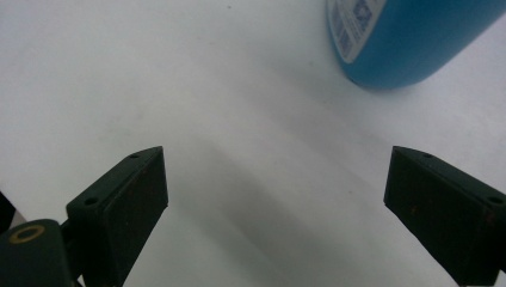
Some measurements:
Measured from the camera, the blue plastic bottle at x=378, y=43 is 96 millimeters away.
